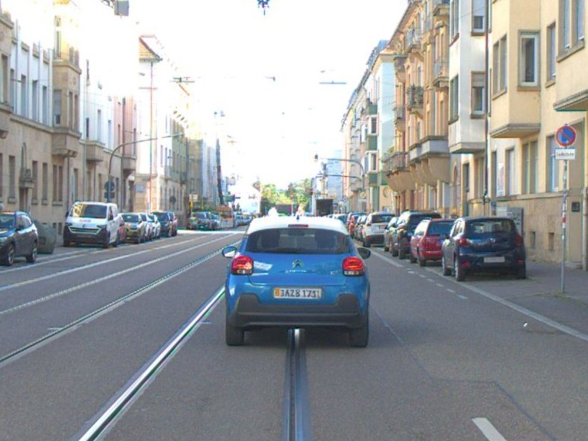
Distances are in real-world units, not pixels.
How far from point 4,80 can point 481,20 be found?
19.4 m

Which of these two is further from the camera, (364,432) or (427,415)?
(427,415)

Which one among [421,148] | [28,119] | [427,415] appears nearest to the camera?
[427,415]

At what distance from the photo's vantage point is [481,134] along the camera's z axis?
164ft

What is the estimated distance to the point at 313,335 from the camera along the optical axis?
13974 millimetres

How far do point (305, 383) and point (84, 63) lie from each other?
62.1 m

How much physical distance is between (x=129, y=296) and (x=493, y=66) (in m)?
21.6

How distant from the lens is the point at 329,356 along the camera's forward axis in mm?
13988

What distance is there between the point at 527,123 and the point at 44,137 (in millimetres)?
29200

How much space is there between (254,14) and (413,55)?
5222cm

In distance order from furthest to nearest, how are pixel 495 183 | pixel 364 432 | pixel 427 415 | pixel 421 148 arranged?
pixel 421 148 → pixel 495 183 → pixel 427 415 → pixel 364 432

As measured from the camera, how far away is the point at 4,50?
160ft

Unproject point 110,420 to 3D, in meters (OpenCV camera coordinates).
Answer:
(-1.43, 1.49, 9.70)

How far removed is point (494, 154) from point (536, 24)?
10.2m

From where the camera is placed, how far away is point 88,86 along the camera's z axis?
238ft

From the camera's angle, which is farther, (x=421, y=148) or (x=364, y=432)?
(x=421, y=148)

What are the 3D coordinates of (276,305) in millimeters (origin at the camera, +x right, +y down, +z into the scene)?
(-185, 894, 13607)

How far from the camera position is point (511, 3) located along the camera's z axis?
38883mm

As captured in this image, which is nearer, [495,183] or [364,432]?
[364,432]

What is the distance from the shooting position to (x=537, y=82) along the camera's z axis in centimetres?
3908

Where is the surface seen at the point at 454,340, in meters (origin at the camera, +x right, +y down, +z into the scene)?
(2.12, 1.51, 16.31)

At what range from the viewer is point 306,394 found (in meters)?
11.2

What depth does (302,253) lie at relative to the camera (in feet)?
45.2
